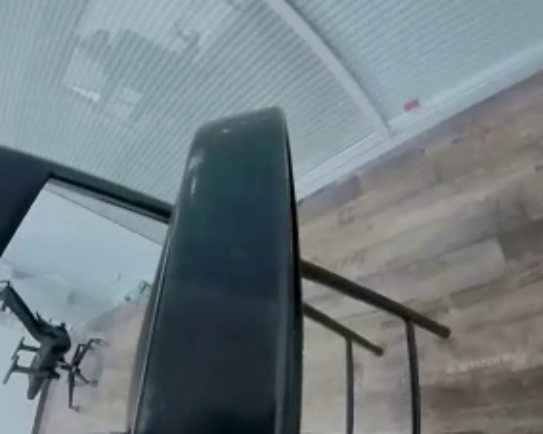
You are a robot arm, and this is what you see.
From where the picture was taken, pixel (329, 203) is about 110.4cm away.
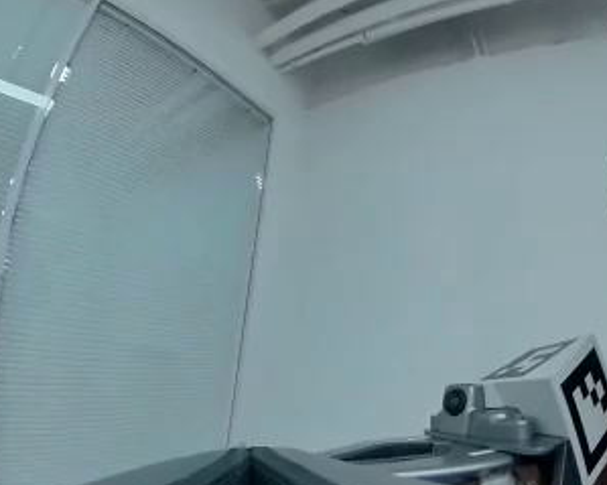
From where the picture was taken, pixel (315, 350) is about 147.1cm away.
